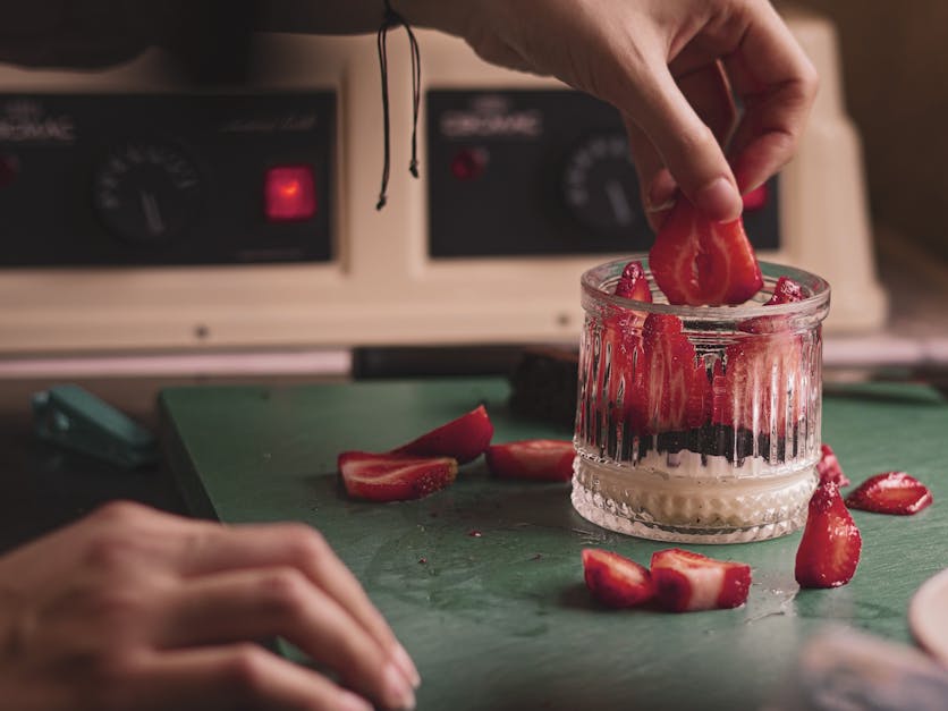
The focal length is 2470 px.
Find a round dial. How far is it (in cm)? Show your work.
Pixel: (147, 191)
Opposite edges: (94, 191), (202, 191)
Apparent span = 202 - 94 = 108 px
Physical span ≈ 4.7 cm
Depth = focal length × physical span / apparent span = 2470 × 4.7 / 108 = 107.5 cm
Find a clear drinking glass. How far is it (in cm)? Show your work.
Pixel: (696, 412)
Opposite edges: (634, 534), (776, 264)
Apparent span = √((776 - 634)² + (534 - 264)²) = 305 px
Physical span ≈ 9.9 cm
Depth = focal length × physical span / apparent span = 2470 × 9.9 / 305 = 80.2 cm
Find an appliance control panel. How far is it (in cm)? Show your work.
Pixel: (543, 178)
Opposite edges: (429, 157), (777, 222)
Apparent span = √((777 - 429)² + (222 - 157)²) = 354 px
Physical span ≈ 15.9 cm
Depth = focal length × physical span / apparent span = 2470 × 15.9 / 354 = 110.9 cm
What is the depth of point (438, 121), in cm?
110.0
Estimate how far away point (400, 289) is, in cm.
110.2
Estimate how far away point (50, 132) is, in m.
1.064
